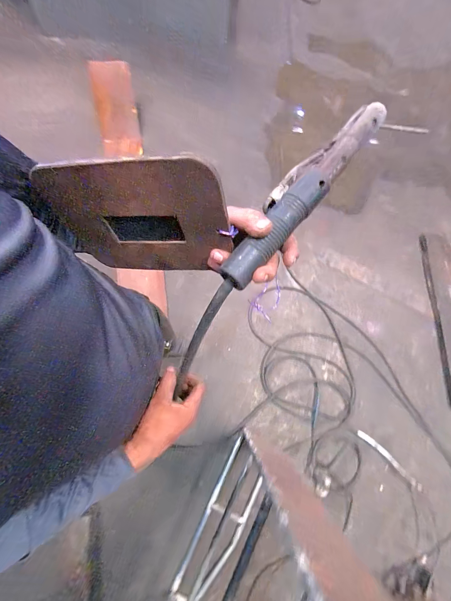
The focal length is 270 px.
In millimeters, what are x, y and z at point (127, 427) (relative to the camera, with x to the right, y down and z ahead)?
(-144, 185, 390)

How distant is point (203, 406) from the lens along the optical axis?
1426 millimetres

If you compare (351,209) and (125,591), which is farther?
(351,209)

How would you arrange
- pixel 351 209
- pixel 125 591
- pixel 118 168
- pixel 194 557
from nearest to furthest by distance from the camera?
pixel 118 168, pixel 125 591, pixel 194 557, pixel 351 209

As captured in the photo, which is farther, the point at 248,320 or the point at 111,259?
the point at 248,320

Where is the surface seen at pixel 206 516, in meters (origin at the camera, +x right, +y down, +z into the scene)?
(-0.089, 1.005, 1.241)

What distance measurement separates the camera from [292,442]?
4.462 ft

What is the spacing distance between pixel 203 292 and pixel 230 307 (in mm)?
203

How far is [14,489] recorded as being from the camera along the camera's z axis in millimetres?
323

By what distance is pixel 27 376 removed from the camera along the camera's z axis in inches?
14.60

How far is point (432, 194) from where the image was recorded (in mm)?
1618

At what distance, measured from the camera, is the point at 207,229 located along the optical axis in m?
0.310

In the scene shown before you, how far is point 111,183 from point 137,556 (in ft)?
5.133

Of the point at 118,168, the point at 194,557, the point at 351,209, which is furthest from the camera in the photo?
the point at 351,209

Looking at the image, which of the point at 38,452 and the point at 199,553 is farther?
the point at 199,553

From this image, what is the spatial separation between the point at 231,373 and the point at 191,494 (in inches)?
23.71

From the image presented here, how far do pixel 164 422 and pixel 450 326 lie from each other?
1.813 m

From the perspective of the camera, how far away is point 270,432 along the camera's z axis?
4.452 feet

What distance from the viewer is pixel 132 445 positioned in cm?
38.1

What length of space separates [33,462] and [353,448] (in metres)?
1.424

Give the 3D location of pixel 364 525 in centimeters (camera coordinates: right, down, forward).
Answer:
(66.4, 107.4, 127.2)

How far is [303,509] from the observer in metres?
1.290

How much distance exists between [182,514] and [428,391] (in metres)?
1.481
